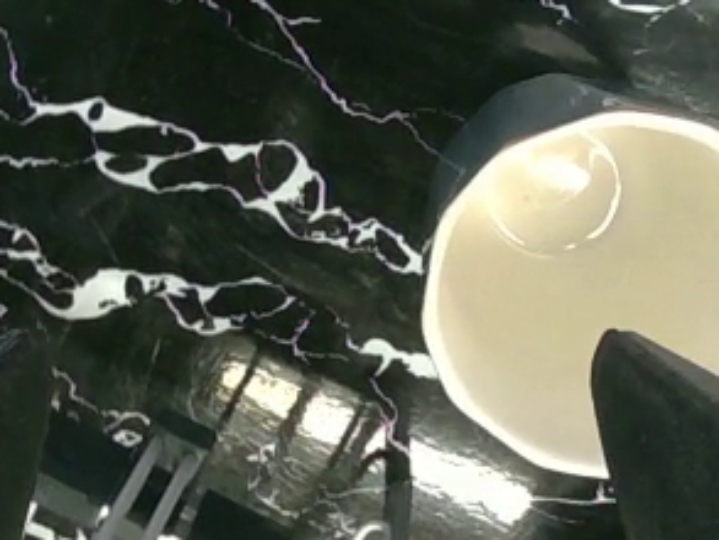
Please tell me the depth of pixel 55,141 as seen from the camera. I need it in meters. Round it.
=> Around 0.32 meters
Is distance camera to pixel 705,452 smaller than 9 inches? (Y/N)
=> Y
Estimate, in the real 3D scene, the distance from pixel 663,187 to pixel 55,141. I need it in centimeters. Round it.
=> Around 19 centimeters
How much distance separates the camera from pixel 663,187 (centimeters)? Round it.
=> Around 27 centimeters
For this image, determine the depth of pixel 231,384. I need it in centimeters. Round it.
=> Around 34 centimeters
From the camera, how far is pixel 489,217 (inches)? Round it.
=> Around 12 inches
